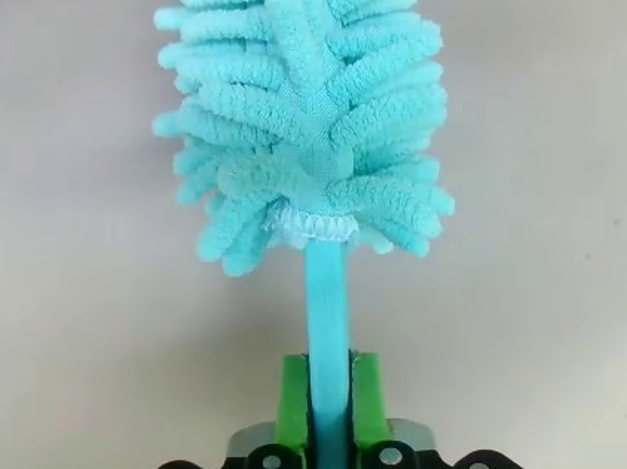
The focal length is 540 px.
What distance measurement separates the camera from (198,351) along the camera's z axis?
0.222 m

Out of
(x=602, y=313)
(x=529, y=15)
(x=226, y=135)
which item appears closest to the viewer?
(x=226, y=135)

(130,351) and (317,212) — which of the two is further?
(130,351)

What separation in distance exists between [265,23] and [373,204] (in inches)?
1.96

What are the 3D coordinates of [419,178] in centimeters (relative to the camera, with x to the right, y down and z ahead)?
(2.7, -1.4, 13.5)

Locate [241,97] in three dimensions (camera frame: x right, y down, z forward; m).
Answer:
(-0.016, -0.030, 0.115)

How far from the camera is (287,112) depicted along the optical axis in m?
0.117

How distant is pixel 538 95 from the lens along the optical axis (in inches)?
9.20

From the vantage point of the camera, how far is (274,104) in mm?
116

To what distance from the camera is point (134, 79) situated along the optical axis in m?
0.207

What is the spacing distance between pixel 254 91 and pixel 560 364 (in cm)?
21.5

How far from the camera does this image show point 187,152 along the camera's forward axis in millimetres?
130

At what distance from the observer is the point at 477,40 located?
0.745ft

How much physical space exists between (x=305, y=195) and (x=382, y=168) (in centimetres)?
2.3

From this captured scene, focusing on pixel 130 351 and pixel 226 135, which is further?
pixel 130 351

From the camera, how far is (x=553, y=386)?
250 millimetres
